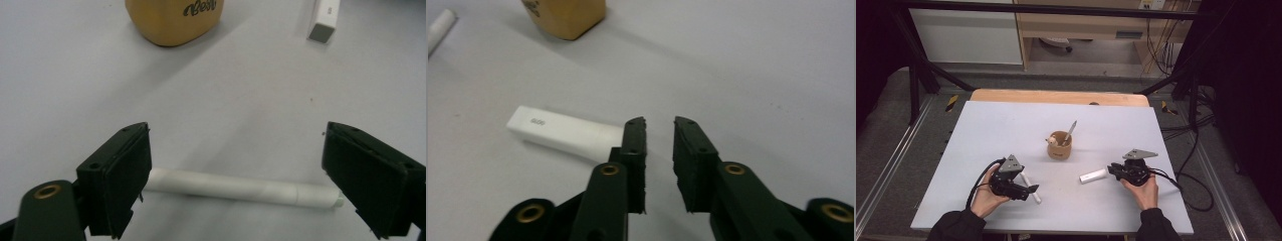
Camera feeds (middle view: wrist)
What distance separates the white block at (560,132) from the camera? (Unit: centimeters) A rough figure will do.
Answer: 13 cm.
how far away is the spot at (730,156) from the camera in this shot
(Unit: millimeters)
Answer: 135 mm.
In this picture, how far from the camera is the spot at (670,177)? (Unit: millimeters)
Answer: 133 mm.
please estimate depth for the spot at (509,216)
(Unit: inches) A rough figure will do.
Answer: 2 in.
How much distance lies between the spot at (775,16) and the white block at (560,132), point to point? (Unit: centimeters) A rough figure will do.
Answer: 21 cm.
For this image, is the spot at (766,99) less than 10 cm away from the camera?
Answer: No.
